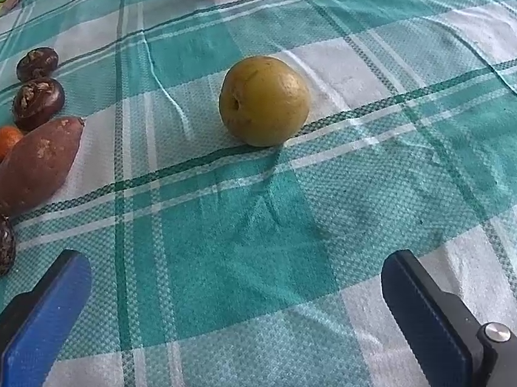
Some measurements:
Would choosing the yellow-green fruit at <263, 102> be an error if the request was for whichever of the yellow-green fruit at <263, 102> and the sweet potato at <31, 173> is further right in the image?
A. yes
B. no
B. no
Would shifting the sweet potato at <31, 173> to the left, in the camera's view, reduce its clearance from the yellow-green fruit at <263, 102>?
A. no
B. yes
A. no
